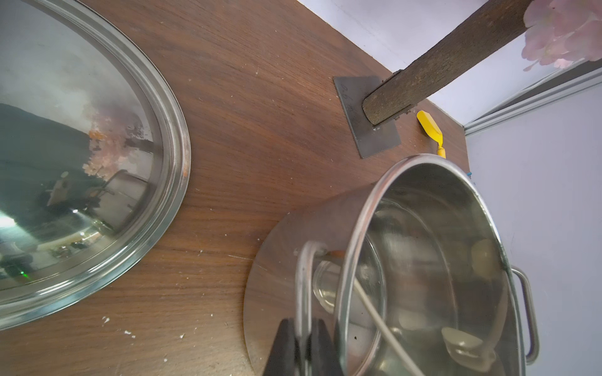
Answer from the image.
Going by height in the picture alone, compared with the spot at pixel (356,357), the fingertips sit higher.
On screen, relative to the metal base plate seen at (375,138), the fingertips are lower.
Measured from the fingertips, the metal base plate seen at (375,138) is 0.396 m away.
